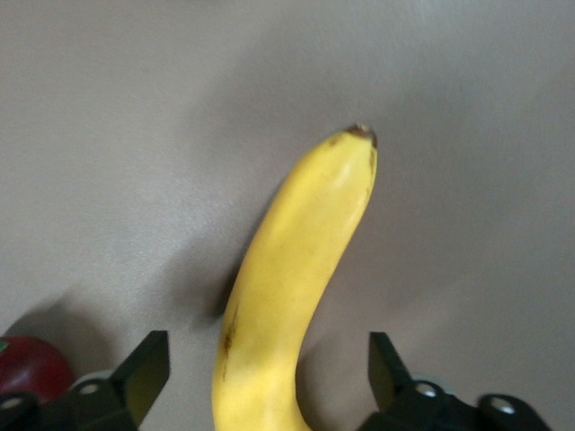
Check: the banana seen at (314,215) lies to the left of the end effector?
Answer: No
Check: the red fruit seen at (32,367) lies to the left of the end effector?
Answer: Yes
